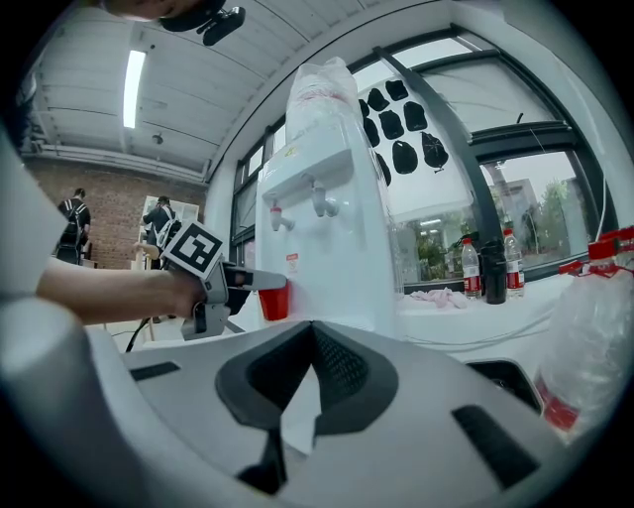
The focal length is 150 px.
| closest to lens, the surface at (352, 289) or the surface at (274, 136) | the surface at (352, 289) |
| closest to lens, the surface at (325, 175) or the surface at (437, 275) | the surface at (325, 175) |
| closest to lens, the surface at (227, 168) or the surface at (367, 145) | the surface at (367, 145) |
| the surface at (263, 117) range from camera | 1.58 m |
